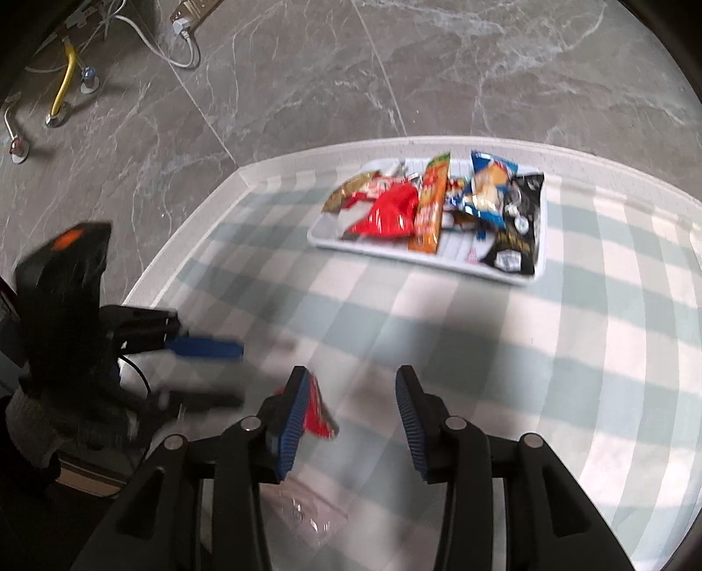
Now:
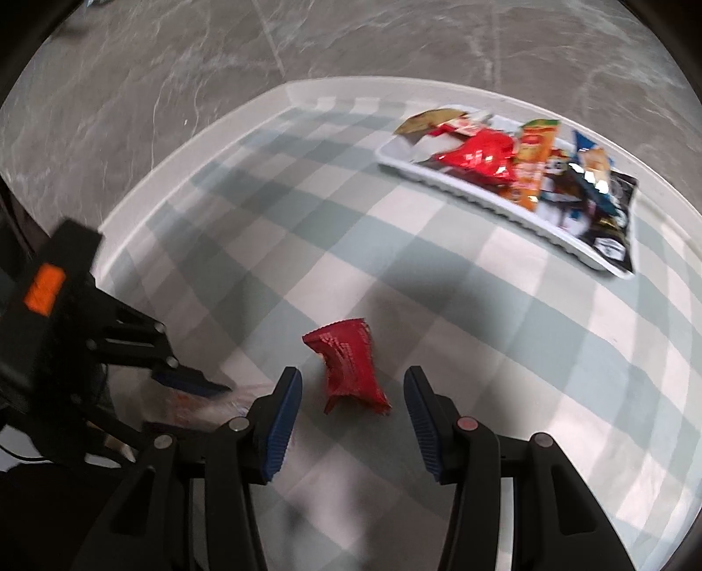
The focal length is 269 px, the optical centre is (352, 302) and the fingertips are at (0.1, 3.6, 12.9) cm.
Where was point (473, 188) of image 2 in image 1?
[384, 248]
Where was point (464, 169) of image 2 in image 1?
[371, 235]
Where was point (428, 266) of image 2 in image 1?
[355, 323]
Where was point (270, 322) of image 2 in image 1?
[252, 388]
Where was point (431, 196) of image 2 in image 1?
[357, 261]
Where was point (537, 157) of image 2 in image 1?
[433, 199]
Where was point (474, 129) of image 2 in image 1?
[380, 190]
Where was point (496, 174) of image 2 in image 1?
[397, 231]
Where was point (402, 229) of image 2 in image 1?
[335, 296]
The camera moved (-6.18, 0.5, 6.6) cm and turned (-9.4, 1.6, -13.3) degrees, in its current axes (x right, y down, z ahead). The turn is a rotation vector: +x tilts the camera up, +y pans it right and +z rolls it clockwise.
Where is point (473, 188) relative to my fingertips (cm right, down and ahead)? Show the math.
Same point in image 1: (384, 248)
Lens distortion: too large to triangulate
Depth by eye ≈ 19.1 cm
Right of the camera ≈ 10.0 cm
Down from the camera ≈ -9.4 cm
Offset = (right, down, depth) - fingertips = (10.0, -9.4, 19.1) - (0.1, 3.6, 12.9) = (9.9, -13.0, 6.2) cm
Between the fingers? no
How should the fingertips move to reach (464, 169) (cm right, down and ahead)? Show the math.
Same point in image 1: (371, 235)
Lens distortion: too large to triangulate
Depth by eye ≈ 19.2 cm
Right of the camera ≈ 9.5 cm
Down from the camera ≈ -11.2 cm
Offset = (right, down, depth) - fingertips = (9.5, -11.2, 19.2) - (0.1, 3.6, 12.9) = (9.4, -14.8, 6.3) cm
Between the fingers? no
